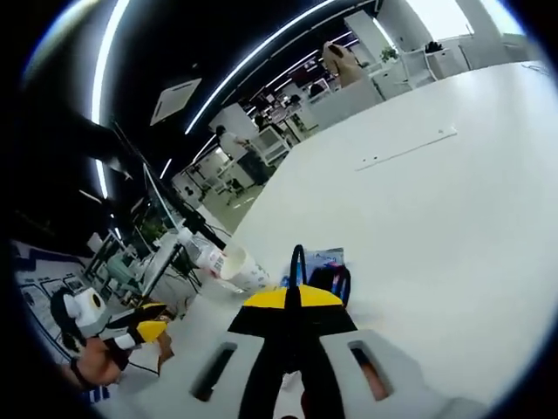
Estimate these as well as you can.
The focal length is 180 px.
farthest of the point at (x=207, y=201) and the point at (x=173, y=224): point at (x=207, y=201)
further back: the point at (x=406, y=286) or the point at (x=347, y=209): point at (x=347, y=209)
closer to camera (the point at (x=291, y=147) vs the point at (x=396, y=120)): point at (x=396, y=120)
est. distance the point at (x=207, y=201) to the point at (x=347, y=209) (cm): 502.5
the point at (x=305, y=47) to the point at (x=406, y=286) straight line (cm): 658.3
